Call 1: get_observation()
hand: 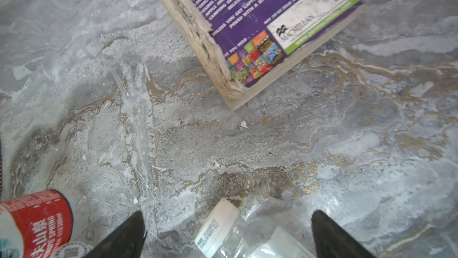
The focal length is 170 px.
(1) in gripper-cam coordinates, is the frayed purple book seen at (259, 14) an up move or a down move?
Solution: Up
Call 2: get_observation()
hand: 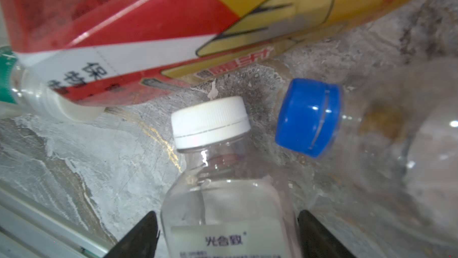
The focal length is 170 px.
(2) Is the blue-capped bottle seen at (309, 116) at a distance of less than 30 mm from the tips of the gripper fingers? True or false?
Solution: False
